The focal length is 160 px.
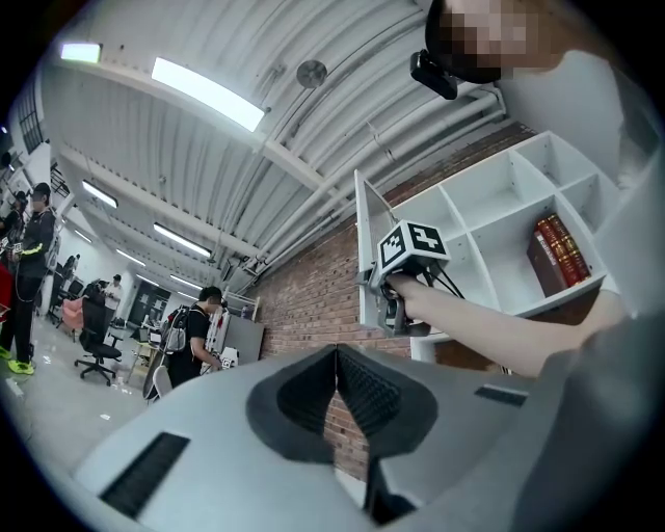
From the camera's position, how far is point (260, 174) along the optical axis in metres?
1.619

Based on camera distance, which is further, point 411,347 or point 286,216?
point 286,216

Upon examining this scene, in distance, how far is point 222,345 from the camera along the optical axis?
1.587 m

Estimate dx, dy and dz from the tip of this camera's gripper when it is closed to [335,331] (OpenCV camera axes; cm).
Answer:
(0.9, 45.4, 104.6)

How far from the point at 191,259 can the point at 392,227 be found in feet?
13.467

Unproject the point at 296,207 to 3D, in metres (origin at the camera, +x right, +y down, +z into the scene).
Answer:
(-0.493, -0.808, 2.032)

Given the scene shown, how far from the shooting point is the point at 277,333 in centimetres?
181.1

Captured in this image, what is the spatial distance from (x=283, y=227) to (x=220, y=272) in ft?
9.080

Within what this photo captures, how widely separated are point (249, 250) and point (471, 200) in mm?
3192

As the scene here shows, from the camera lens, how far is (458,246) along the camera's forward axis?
1.721 feet

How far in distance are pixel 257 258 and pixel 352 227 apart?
5.725 ft

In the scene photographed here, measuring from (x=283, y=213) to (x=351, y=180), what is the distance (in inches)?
46.87

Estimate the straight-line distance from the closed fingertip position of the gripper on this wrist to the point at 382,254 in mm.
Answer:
164

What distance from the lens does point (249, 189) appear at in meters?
1.799

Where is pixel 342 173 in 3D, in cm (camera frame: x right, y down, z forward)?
(8.1, -79.7, 121.7)

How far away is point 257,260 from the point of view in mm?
2537

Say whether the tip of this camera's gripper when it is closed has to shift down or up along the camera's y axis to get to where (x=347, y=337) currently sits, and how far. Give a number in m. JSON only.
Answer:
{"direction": "down", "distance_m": 0.449}

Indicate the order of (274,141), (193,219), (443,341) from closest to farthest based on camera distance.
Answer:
(443,341), (274,141), (193,219)

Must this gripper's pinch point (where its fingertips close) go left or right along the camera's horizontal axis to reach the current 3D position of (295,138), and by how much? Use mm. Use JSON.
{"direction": "left", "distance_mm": 378}

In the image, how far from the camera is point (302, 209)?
5.167 ft

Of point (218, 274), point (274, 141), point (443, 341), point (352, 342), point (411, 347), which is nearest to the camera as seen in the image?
point (411, 347)

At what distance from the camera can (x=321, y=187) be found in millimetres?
1366

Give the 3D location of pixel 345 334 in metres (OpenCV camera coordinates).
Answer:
(0.091, 0.491, 1.080)

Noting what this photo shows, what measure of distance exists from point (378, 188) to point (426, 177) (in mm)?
435

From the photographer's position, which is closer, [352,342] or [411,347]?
[411,347]

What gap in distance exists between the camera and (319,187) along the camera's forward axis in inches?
54.36

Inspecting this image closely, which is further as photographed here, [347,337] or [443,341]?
[347,337]
